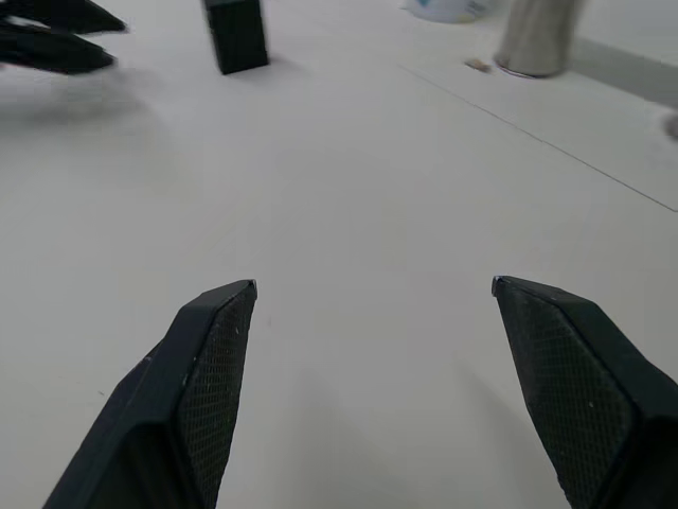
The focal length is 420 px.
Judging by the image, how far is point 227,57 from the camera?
0.344m

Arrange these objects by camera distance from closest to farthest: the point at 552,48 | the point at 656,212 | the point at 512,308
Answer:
the point at 512,308 → the point at 656,212 → the point at 552,48

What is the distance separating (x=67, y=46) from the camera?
275mm

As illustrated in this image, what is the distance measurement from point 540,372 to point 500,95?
30.5 centimetres

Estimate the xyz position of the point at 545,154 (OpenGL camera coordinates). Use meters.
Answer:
(0.142, 0.067, -0.279)

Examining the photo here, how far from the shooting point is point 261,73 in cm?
35.7

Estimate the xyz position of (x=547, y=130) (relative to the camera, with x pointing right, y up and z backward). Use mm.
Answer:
(153, 88, -297)

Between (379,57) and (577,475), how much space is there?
1.228 feet

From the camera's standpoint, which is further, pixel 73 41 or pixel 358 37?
pixel 358 37

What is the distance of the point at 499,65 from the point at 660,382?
1.196 ft

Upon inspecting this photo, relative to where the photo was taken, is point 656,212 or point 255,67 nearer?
point 656,212

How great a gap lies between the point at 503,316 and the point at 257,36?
0.327m

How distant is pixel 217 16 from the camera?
1.041 ft

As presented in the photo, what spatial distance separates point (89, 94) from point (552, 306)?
37.3 centimetres

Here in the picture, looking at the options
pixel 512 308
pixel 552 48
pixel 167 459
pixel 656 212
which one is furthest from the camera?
pixel 552 48

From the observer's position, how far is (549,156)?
0.278 metres

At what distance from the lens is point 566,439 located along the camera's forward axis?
7.2 centimetres

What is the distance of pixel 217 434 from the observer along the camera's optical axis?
72 millimetres

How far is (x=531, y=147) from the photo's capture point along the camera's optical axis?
0.933 feet

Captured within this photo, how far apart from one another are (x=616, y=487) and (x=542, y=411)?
0.064 feet

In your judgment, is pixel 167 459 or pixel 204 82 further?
pixel 204 82

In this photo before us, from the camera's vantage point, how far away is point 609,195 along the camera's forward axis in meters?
0.252

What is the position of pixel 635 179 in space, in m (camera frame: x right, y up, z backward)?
(0.190, 0.047, -0.261)
